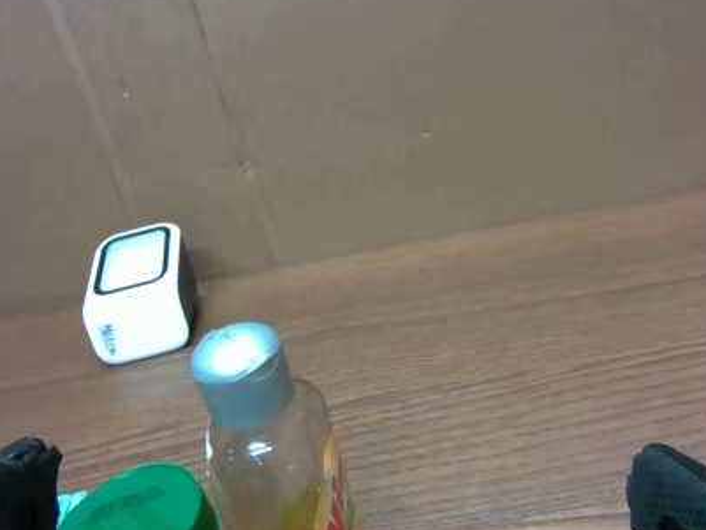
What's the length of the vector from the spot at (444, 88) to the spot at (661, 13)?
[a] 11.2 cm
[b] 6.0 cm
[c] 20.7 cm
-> [c] 20.7 cm
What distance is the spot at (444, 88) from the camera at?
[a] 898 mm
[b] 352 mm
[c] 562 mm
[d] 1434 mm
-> [c] 562 mm
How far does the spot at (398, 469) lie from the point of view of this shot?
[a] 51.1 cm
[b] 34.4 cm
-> [b] 34.4 cm
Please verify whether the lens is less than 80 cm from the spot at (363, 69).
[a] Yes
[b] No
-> [a] Yes
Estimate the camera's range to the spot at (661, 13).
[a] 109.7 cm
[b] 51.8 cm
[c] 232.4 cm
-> [b] 51.8 cm
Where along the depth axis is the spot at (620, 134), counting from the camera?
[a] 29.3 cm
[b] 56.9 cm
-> [b] 56.9 cm
